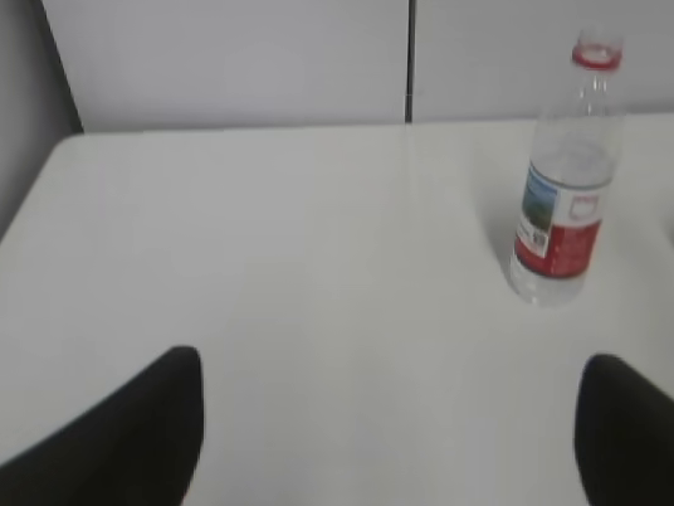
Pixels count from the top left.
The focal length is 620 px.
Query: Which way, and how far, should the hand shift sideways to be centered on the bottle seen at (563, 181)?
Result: 12.4 cm to the right.
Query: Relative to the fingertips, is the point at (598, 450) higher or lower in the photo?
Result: Lower.
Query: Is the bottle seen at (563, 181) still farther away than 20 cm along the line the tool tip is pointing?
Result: Yes.
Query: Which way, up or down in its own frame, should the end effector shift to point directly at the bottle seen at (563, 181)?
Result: Down.
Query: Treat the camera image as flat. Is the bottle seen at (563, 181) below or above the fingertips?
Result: Above.
